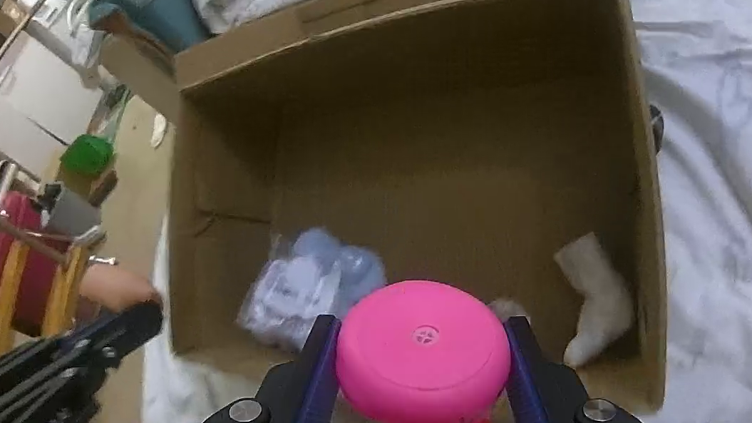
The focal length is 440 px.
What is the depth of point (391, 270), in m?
0.302
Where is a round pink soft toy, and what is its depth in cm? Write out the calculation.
Position in the image: (425, 355)
Opposite edges: (337, 339), (504, 389)
Span in pixels = sqrt((504 - 337)^2 + (389 - 339)^2) = 174 px
Real span ≈ 4.3 cm
Depth = focal length * real span / span in pixels = 440 * 4.3 / 174 = 10.9 cm
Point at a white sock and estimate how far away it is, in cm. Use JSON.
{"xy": [599, 302], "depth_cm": 22.5}
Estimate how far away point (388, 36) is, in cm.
21.8
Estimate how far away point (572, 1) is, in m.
0.178
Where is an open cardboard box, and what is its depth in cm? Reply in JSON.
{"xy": [400, 66], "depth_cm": 25.6}
